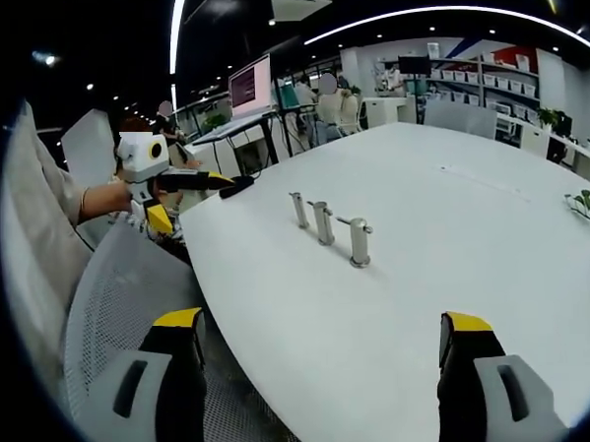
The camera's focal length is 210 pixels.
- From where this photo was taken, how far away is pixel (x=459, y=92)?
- Pixel (x=459, y=92) sits about 2.88 m away.
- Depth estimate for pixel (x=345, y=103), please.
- 2.09 m from the camera.
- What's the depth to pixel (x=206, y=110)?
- 4.53 m, roughly.
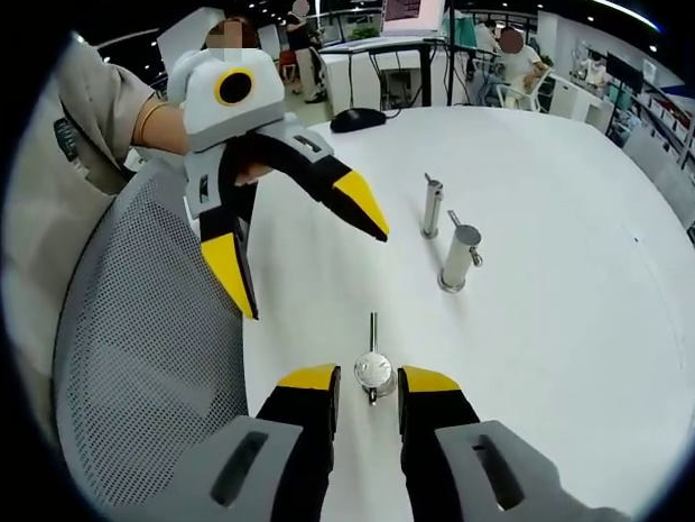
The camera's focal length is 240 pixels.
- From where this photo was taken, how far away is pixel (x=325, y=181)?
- Pixel (x=325, y=181) sits about 0.14 m away.
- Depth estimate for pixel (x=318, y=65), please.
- 2.67 m from the camera.
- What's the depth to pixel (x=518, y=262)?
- 0.19 m, roughly.
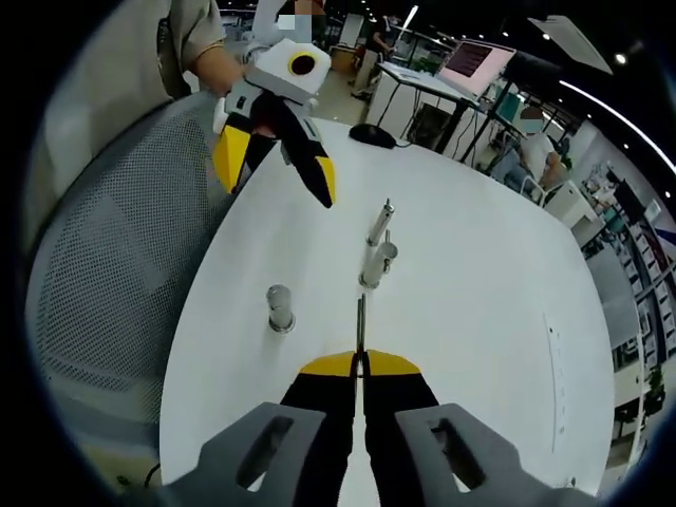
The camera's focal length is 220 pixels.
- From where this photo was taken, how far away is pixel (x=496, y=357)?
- Pixel (x=496, y=357) sits about 0.24 m away.
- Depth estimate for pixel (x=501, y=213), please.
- 0.46 m from the camera.
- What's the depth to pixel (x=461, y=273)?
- 0.31 m, roughly.
